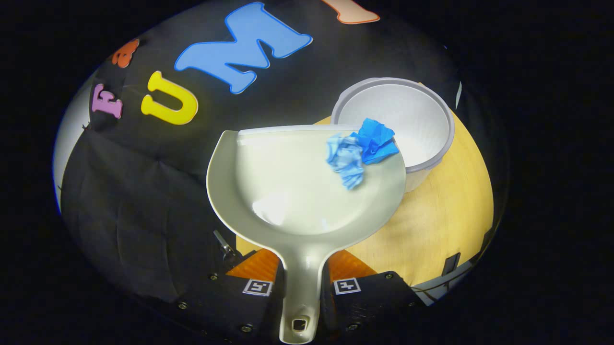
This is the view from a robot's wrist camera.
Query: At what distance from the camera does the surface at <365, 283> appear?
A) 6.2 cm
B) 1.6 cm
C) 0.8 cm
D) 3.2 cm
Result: A) 6.2 cm
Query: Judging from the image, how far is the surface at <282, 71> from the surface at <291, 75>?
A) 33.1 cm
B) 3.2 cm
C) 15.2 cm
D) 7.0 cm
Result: B) 3.2 cm
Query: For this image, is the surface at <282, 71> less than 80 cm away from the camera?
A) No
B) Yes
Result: B) Yes
